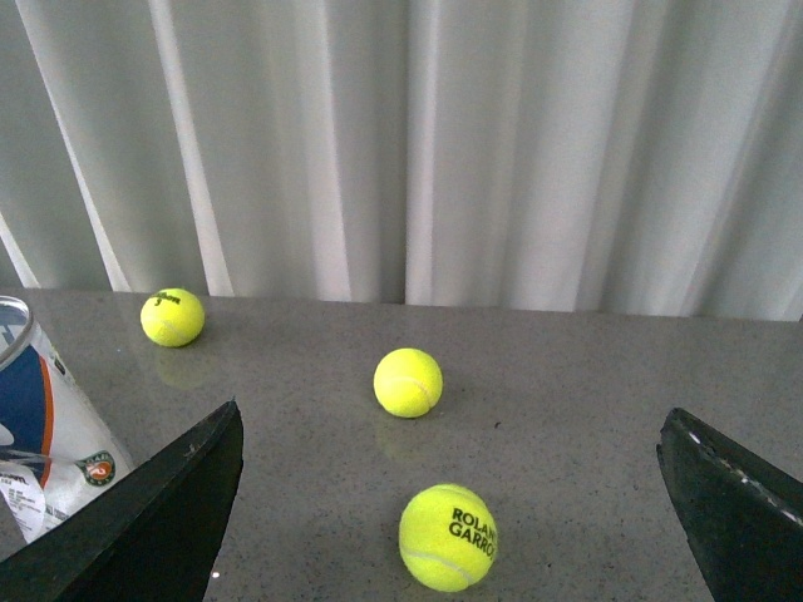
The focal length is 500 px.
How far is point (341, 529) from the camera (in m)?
0.39
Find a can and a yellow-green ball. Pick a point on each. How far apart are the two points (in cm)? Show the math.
Can: at (63, 458), depth ~ 26.3 cm
Yellow-green ball: at (447, 527), depth ~ 32.4 cm
Difference in the image plane ~ 21.9 cm
Depth difference = 32.4 - 26.3 = 6.1 cm
Total distance = sqrt(difference in the image plane**2 + depth difference**2) = sqrt(21.9**2 + 6.1**2) = 22.7 cm
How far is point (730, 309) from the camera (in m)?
0.70
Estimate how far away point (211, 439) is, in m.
0.09
